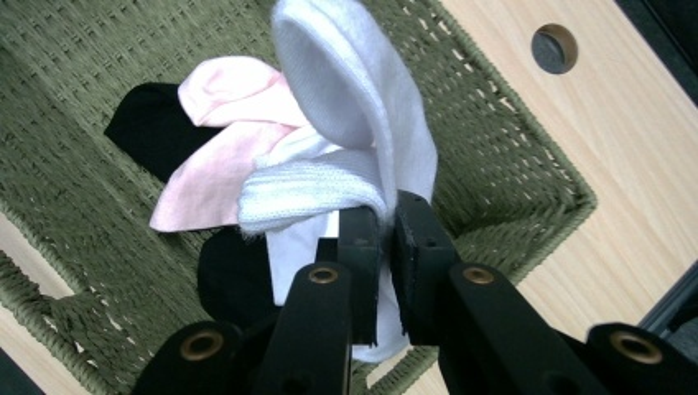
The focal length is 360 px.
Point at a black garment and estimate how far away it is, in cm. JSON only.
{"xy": [152, 129], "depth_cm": 26.8}
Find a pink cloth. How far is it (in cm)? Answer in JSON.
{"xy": [236, 97], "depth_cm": 26.8}
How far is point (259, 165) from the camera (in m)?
0.258
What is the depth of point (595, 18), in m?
0.347
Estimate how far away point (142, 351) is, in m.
0.211
